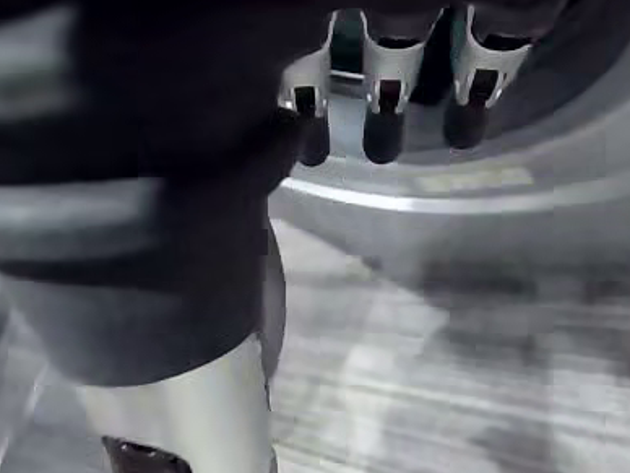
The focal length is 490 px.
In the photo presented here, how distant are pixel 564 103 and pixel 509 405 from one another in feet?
1.33

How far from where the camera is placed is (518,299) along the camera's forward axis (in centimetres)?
59.8

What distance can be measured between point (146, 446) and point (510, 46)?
4.73 inches

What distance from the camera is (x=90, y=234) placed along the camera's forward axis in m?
0.05

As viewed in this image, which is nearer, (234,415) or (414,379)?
(234,415)

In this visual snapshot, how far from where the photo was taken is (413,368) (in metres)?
0.65

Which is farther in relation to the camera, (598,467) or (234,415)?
(598,467)

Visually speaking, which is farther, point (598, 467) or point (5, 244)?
point (598, 467)

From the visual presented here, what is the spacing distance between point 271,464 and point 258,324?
3.2 cm

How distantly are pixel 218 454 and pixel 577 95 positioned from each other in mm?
279

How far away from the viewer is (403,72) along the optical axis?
14.7cm

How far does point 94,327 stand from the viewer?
57 mm

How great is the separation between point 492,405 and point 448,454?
8.3cm

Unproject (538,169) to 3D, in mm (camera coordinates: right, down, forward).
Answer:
(162, -48, 357)

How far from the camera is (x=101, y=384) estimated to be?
6.0 centimetres

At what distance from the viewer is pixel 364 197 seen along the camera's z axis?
502mm

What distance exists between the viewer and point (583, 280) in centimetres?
55.8

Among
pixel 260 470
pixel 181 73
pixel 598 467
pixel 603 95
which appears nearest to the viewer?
pixel 181 73

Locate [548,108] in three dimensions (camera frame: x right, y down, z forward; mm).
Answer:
(135, -74, 287)

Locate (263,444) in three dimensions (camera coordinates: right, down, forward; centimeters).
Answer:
(-0.7, 2.9, 6.7)

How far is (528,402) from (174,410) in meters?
0.58

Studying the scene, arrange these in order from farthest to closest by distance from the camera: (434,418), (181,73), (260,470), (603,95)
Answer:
1. (434,418)
2. (603,95)
3. (260,470)
4. (181,73)

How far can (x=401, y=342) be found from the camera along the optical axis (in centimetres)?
67.8
